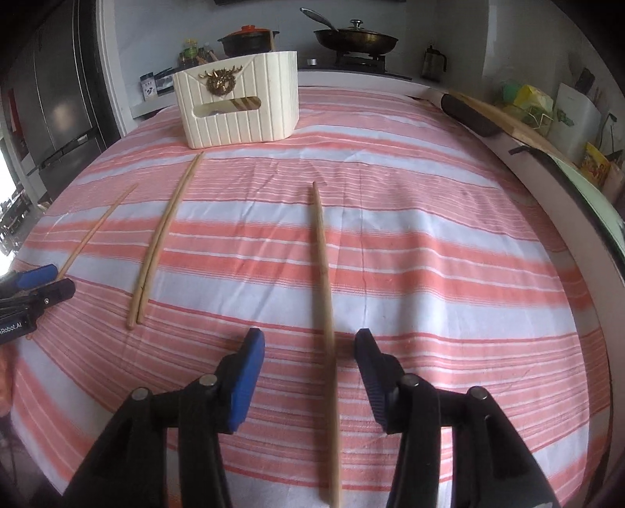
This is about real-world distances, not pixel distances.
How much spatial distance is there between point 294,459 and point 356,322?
0.080 meters

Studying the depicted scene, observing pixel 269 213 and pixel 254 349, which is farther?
pixel 269 213

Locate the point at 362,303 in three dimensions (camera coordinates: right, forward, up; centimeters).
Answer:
(3.2, 13.8, -1.9)

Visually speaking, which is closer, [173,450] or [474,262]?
[173,450]

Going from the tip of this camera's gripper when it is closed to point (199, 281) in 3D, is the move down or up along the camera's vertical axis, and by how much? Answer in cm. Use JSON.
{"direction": "up", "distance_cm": 2.9}

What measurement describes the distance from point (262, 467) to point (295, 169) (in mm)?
246

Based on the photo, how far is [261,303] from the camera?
139 millimetres

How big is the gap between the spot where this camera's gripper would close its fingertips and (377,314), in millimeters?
41

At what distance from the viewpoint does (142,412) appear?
0.053m

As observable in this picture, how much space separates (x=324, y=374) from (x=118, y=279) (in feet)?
0.564

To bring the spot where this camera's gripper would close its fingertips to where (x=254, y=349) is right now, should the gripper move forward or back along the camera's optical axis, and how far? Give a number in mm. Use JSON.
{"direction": "back", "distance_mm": 30}

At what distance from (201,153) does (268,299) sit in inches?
9.21

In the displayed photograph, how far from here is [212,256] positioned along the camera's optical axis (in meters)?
0.162

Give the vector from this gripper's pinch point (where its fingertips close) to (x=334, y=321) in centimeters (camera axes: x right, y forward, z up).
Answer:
(1.4, 0.2, 0.8)

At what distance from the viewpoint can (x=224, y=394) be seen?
7.0 cm

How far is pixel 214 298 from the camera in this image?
141 mm

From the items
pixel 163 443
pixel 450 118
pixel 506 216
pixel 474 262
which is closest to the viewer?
pixel 163 443

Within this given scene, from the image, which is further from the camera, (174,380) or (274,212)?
(274,212)

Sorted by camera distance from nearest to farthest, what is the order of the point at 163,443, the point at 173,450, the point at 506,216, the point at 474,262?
the point at 163,443 → the point at 173,450 → the point at 474,262 → the point at 506,216

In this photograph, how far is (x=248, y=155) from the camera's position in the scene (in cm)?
25.6

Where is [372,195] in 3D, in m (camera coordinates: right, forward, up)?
(0.058, 0.203, 0.067)

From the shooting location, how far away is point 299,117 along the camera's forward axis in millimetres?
338

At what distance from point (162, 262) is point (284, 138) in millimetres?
224

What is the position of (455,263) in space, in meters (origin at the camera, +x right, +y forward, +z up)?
(0.107, 0.151, 0.005)

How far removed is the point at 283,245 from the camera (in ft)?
0.546

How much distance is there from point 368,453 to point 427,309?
0.087m

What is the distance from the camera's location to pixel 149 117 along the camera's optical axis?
607 millimetres
